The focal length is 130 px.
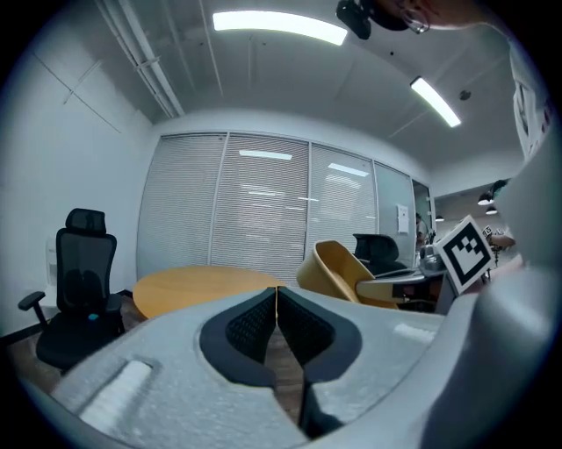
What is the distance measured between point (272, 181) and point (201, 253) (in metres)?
1.216

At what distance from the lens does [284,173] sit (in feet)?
5.329

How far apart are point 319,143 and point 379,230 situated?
5.163ft

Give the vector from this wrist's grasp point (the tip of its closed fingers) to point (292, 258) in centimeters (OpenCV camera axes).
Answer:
(13.3, 37.4, 142.5)

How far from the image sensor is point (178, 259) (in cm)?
134.9

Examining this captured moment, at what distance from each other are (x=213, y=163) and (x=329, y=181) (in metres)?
1.551

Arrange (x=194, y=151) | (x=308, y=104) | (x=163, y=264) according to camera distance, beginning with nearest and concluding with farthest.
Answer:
(x=163, y=264)
(x=194, y=151)
(x=308, y=104)

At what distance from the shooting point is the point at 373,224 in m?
1.729

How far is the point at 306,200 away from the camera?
5.333ft

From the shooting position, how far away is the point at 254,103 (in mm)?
1677

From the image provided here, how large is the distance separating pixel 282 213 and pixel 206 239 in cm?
94.4

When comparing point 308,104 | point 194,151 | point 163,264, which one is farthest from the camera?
point 308,104

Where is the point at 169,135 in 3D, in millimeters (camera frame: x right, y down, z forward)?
(-1732, -1349, 1461)

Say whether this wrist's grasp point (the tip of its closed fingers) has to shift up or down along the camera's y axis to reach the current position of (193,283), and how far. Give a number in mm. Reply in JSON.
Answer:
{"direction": "down", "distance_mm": 360}

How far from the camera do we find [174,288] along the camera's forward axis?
608mm

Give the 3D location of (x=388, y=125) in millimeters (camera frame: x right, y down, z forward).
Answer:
(2339, -2107, 2017)

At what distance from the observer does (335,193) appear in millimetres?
1689

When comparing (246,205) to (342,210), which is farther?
(342,210)

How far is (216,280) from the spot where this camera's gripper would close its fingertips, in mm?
1000

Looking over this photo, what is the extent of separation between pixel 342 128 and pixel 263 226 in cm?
206.9

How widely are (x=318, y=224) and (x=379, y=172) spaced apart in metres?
1.492

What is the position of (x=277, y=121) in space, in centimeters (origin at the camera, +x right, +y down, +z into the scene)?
(-5.8, -150.1, 168.8)

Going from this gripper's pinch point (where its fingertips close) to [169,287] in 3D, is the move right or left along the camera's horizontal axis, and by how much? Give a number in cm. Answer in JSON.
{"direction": "left", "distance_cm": 67.6}

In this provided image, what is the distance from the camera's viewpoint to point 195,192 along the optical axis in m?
1.460

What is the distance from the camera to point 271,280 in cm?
103.3

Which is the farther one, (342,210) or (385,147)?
(385,147)

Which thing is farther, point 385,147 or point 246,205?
point 385,147
